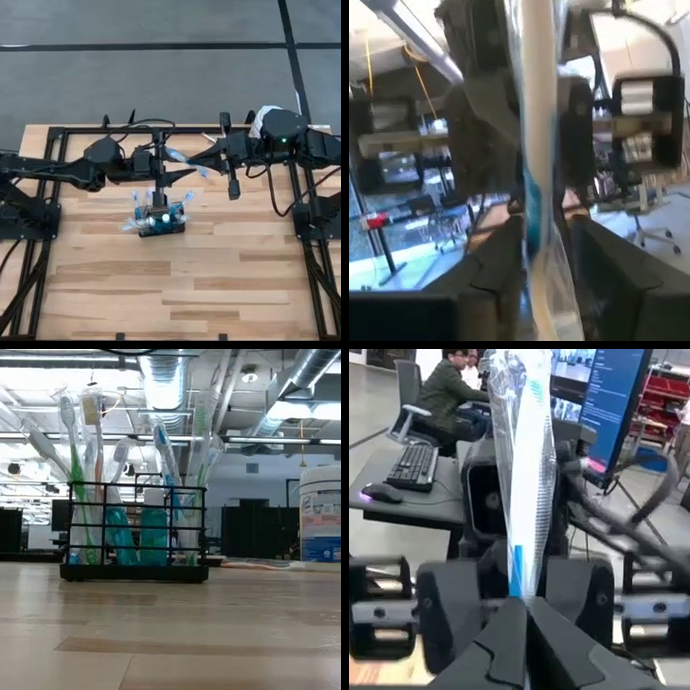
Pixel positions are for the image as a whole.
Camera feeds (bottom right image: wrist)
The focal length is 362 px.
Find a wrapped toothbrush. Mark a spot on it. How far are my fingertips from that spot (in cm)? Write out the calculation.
Where the fingertips would meet: at (524, 611), depth ≈ 10.9 cm
Wrapped toothbrush: at (522, 449), depth ≈ 11.6 cm
Forward = object depth - fingertip depth = 11.6 - 10.9 = 0.7 cm
Right of the fingertips ≈ 0.0 cm
Down from the fingertips ≈ -5.1 cm
Distance = sqrt(forward^2 + right^2 + down^2) = sqrt(0.7^2 + 0.0^2 + (-5.1)^2) = 5.1 cm
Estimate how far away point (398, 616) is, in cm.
18.7
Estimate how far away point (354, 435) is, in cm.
424.8
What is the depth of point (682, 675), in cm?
203.0
